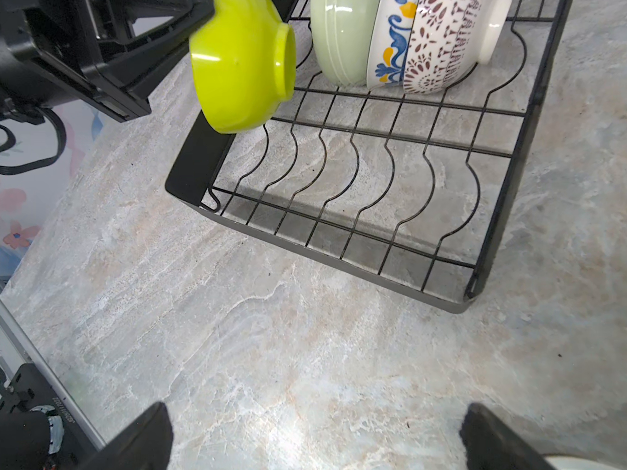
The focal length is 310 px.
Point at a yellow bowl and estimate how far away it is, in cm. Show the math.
Pixel: (243, 50)
Edges: (190, 51), (295, 51)
Span in pixels = 295 - 190 = 105 px
Physical span: about 7.8 cm
Distance = focal length * physical span / span in pixels = 310 * 7.8 / 105 = 23.0 cm
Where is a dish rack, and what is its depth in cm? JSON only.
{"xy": [374, 180], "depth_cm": 30.5}
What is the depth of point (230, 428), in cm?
29.1
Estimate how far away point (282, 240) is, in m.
0.326
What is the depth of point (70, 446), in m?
0.338
